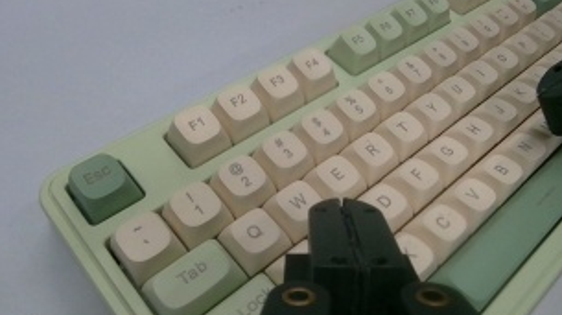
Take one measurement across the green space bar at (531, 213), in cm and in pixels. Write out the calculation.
Actual size ≈ 1.7 cm
Edge pixels: (514, 196), (549, 231)
Size in the image = sqrt((549 - 514)^2 + (231 - 196)^2) = 49 px
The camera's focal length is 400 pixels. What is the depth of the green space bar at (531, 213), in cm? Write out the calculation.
Distance from the camera = focal length * actual size / size in the image = 400 * 1.7 / 49 = 13.9 cm
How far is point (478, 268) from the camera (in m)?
0.131
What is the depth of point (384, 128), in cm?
16.0
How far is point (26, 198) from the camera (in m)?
0.168
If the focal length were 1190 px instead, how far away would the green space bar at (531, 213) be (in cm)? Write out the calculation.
Distance from the camera = focal length * actual size / size in the image = 1190 * 1.7 / 49 = 41.3 cm
